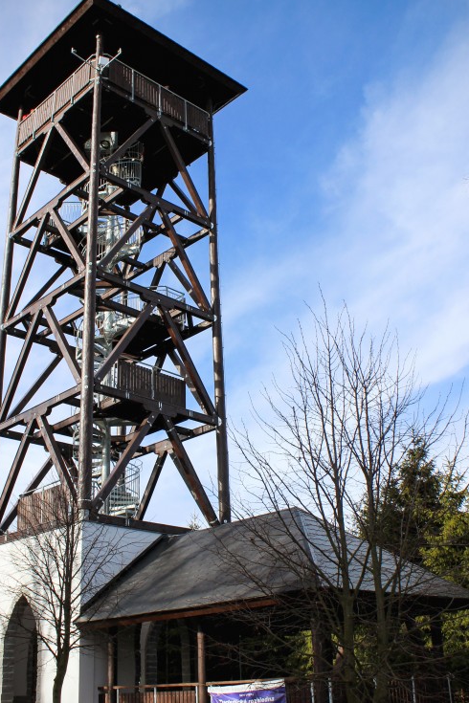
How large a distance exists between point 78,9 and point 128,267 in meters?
7.77

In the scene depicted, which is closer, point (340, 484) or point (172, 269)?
point (340, 484)

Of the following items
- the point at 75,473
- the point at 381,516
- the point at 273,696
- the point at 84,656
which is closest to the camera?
the point at 381,516

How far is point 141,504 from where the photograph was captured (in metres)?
22.5

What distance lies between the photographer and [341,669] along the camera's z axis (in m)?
9.12

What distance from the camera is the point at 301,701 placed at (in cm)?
1464

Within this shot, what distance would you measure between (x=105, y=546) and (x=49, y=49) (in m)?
15.7

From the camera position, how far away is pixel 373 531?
9.23 m

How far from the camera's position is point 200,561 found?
58.6 ft

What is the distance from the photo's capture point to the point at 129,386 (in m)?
22.1

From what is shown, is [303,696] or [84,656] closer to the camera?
[303,696]

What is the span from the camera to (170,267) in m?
25.2

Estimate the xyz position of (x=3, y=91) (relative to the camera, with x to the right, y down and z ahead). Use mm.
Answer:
(-7775, -8748, 27325)

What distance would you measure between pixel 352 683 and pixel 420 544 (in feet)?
5.93

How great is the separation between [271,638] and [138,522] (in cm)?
508

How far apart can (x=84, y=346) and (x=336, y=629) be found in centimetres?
1295

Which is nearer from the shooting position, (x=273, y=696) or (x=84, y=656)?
(x=273, y=696)

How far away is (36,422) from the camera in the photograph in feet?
75.5

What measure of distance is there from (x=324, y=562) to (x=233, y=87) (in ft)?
59.8

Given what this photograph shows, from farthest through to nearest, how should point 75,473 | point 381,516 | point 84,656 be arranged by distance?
point 75,473
point 84,656
point 381,516

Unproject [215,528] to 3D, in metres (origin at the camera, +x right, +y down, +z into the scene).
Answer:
(-0.44, 4.14, 18.84)

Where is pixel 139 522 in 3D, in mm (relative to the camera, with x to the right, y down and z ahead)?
(-2468, 4440, 20853)

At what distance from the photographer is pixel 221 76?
27530mm
